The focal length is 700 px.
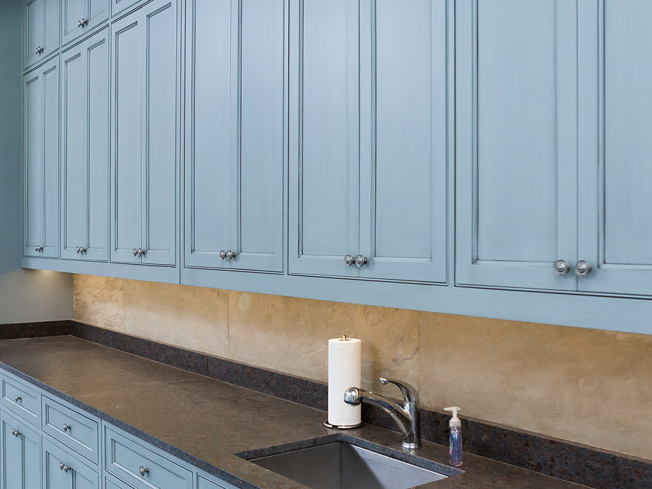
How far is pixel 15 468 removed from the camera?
3432 mm

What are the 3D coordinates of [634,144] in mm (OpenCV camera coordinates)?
(548, -178, 1225)

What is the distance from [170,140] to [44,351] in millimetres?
1730

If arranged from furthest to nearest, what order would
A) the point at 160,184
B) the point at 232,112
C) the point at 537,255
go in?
the point at 160,184, the point at 232,112, the point at 537,255

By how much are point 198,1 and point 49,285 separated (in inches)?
96.6

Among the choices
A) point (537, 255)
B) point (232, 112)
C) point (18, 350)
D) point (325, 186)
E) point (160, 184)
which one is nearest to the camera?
point (537, 255)

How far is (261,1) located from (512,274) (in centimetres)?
129

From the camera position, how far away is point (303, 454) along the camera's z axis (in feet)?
6.87

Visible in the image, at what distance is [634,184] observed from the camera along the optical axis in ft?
4.02

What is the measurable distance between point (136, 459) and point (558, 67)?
5.91 feet

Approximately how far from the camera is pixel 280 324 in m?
2.73

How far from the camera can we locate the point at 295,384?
2591 millimetres

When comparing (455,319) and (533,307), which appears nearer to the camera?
(533,307)

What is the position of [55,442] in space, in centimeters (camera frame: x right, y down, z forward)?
(-113, 83, 297)

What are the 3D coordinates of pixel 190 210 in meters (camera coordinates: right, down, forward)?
(-0.50, -0.13, 2.60)

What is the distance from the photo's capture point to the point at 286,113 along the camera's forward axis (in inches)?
82.8

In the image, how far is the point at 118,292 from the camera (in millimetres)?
3949

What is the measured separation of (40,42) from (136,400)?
2.33 meters

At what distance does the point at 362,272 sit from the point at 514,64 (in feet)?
2.18

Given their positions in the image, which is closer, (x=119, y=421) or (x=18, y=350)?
(x=119, y=421)

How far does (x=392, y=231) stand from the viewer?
1745 millimetres

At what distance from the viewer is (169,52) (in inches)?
108

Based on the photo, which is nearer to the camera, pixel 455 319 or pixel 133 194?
pixel 455 319
